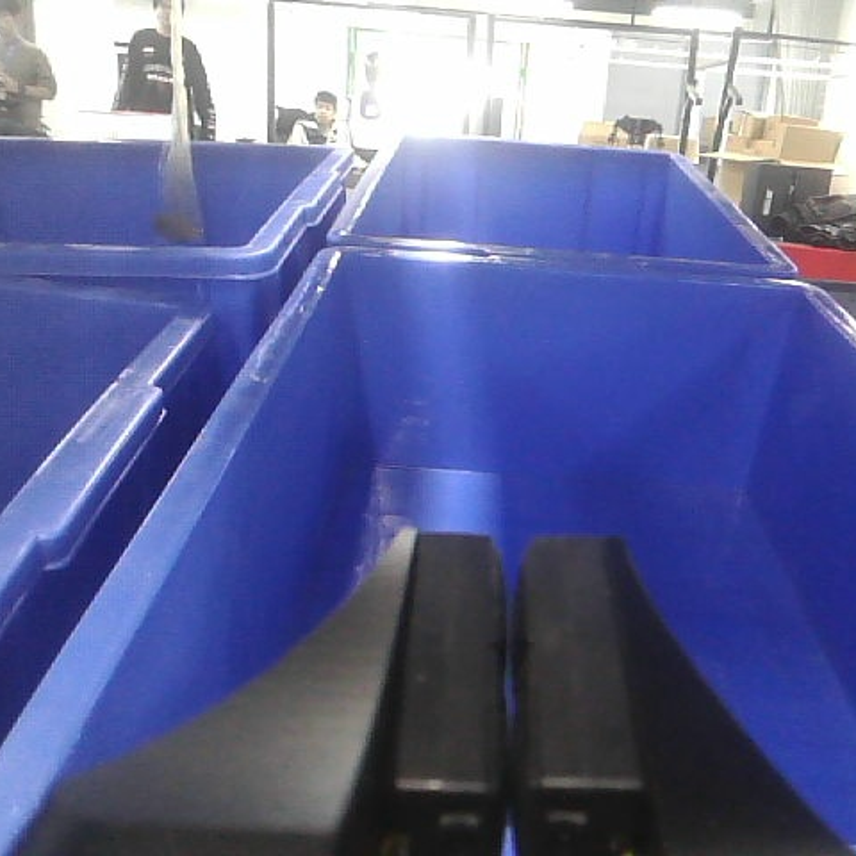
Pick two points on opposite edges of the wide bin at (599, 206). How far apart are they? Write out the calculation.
Real size ≈ 34.6 cm
Opposite edges: (359, 187), (747, 218)
Apparent size = sqrt((747 - 359)^2 + (218 - 187)^2) = 389 px
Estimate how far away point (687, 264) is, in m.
0.636
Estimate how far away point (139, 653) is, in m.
0.263
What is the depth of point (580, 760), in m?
0.073
